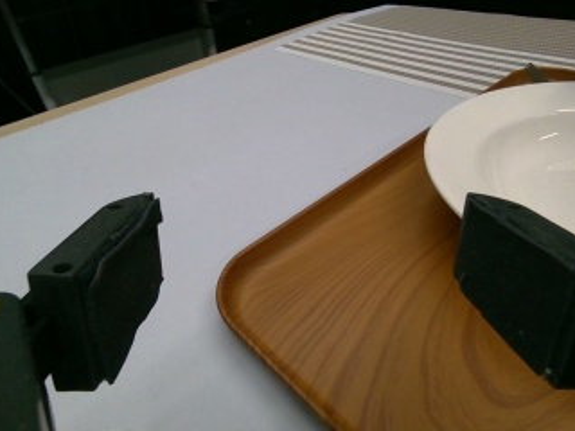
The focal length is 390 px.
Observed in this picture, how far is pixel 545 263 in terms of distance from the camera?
75 mm

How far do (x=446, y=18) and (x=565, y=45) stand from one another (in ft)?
0.599

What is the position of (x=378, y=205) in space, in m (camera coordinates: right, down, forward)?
(0.056, -0.006, 0.242)

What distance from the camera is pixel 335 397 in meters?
0.152

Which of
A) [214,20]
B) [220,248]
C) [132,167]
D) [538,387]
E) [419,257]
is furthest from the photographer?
[214,20]

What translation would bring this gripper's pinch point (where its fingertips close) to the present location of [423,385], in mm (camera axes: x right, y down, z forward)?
(45, 64, 40)

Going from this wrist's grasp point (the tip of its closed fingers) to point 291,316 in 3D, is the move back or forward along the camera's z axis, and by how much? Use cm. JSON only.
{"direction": "forward", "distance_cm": 7.2}

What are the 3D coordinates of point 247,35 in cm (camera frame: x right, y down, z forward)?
(-20.1, -90.0, 193.7)

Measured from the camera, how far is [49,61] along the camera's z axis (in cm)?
150.2

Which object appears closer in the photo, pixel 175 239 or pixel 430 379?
pixel 430 379

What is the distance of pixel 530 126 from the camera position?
9.98 inches

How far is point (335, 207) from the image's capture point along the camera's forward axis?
0.239 meters

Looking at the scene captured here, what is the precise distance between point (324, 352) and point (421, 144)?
0.181 m

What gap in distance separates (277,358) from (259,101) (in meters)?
0.290

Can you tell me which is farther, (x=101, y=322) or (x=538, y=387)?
(x=538, y=387)

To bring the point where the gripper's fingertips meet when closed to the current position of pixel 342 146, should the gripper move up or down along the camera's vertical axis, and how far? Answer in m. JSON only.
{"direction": "up", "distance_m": 0.057}

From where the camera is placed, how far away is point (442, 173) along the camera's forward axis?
0.660ft

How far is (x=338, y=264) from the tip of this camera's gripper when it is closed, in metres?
0.099

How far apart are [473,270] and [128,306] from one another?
0.265 feet

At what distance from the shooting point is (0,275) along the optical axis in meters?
0.230

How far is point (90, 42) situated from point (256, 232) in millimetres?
1694

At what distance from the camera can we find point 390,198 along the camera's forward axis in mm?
246

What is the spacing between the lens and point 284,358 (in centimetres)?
16.7

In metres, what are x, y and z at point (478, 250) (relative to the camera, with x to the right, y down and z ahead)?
(0.046, 0.008, 0.094)

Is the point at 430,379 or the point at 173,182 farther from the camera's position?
the point at 173,182

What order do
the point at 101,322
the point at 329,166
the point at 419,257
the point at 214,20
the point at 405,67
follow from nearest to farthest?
the point at 101,322 < the point at 419,257 < the point at 329,166 < the point at 405,67 < the point at 214,20

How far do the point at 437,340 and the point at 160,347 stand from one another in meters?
0.125
